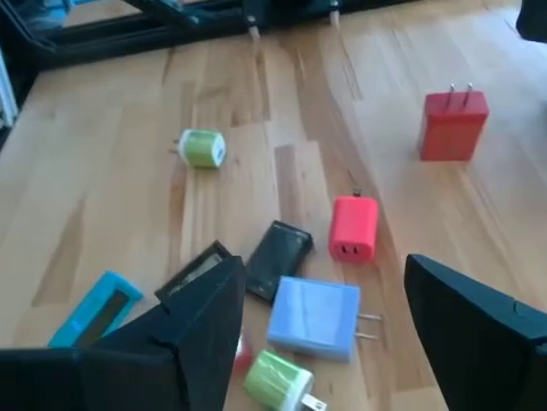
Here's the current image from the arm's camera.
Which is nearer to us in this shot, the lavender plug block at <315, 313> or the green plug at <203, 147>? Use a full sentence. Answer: Of the two, the lavender plug block at <315, 313> and the green plug at <203, 147>, the one nearest the camera is the lavender plug block.
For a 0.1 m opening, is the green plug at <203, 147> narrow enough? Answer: Yes.
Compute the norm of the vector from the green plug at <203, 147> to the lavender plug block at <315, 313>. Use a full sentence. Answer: The green plug at <203, 147> and the lavender plug block at <315, 313> are 0.192 m apart.
